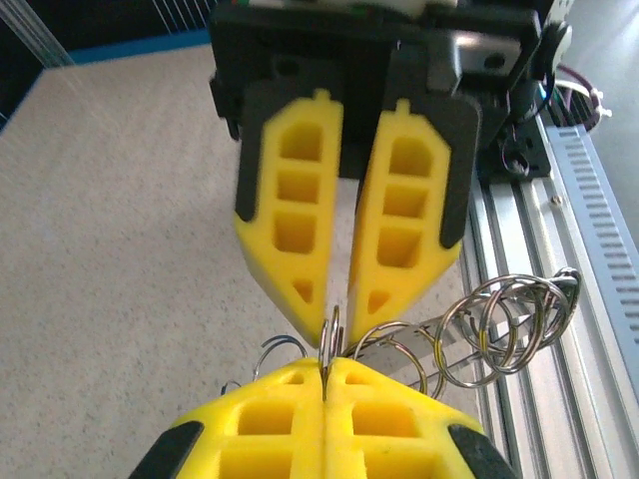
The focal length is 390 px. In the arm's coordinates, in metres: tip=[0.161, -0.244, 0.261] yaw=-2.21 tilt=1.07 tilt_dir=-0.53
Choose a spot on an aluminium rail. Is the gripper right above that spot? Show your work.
Aluminium rail: pixel (589, 249)
Where the gripper would land: (388, 461)
Error right in the picture ≈ 0.195 m
Error up in the picture ≈ 0.166 m
Picture right, in the arm's axes = (cos(yaw), sin(yaw)) = (cos(-2.21), sin(-2.21)) = (-0.597, -0.803)
Picture up, in the arm's axes = (-sin(yaw), cos(yaw)) = (0.803, -0.597)
Move = error right * picture right + error up * picture up = 0.195 * (-0.597, -0.803) + 0.166 * (0.803, -0.597) = (0.017, -0.256) m
Goal = tip + move = (0.161, -0.244) + (0.017, -0.256) = (0.178, -0.500) m
Distance to move = sqrt(0.017^2 + (-0.256)^2) = 0.257 m
Lined up (within 0.02 m)? 0.257 >= 0.02, so no
